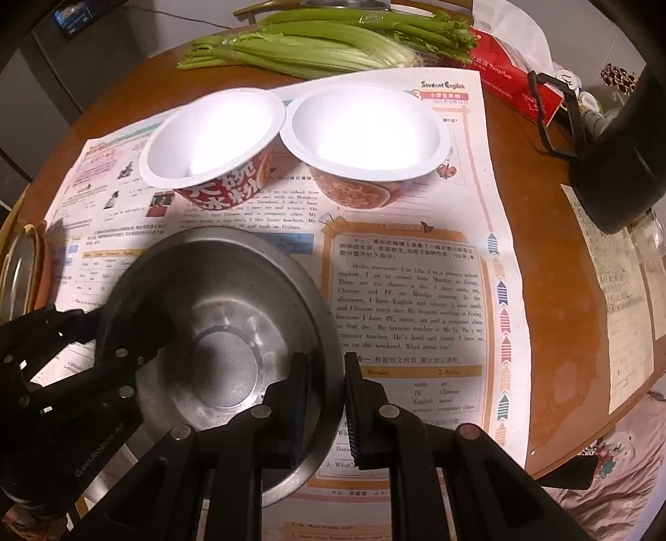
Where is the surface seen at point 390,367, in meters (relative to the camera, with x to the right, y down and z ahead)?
(0.033, 0.056, 0.142)

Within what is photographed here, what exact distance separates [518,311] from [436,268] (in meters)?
0.073

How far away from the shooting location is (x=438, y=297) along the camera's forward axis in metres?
0.157

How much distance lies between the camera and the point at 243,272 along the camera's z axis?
0.134m

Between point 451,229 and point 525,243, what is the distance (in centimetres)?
7.4

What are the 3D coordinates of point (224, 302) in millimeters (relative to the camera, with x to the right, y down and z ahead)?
(-66, 18, 149)

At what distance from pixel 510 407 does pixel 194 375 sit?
0.211 meters

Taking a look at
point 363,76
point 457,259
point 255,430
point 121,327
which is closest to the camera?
point 255,430

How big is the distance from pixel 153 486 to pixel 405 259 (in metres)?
0.172

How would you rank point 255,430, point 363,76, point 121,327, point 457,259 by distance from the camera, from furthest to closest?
point 363,76
point 457,259
point 121,327
point 255,430

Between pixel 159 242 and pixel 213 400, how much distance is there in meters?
0.099

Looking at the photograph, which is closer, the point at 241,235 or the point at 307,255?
the point at 241,235

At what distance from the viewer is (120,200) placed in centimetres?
19.3

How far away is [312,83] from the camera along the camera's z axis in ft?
0.758

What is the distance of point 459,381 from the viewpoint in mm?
138

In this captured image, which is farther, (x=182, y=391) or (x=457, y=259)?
(x=457, y=259)

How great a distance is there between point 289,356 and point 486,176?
0.218 meters

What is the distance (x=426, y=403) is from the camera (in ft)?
0.440

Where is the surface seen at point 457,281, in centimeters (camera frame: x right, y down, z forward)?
(8.3, 0.6, 16.2)

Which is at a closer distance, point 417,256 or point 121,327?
point 121,327

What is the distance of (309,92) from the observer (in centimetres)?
16.1

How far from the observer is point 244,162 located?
0.134 m

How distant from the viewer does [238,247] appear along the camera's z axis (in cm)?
12.4
